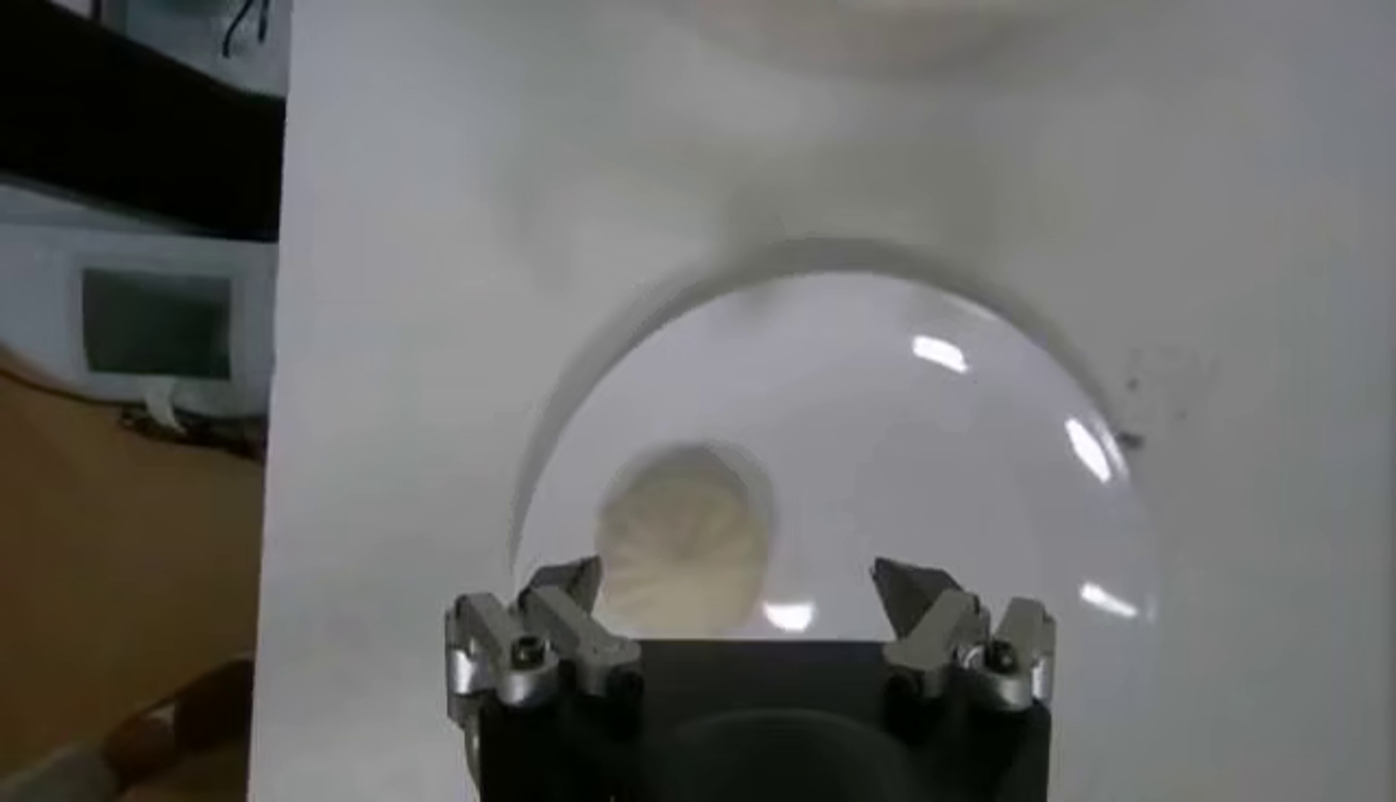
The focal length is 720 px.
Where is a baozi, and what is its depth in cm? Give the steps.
Position in the image: (686, 535)
Opposite edges: (594, 540), (771, 540)
Size in the image = 771 - 594 = 177 px
Real size ≈ 8.7 cm
Depth = focal length × real size / size in the image = 720 × 8.7 / 177 = 35.4 cm
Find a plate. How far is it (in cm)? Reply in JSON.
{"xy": [984, 502], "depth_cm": 36.0}
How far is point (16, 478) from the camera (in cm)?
94.5
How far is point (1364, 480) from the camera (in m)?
0.374
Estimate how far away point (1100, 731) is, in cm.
35.6
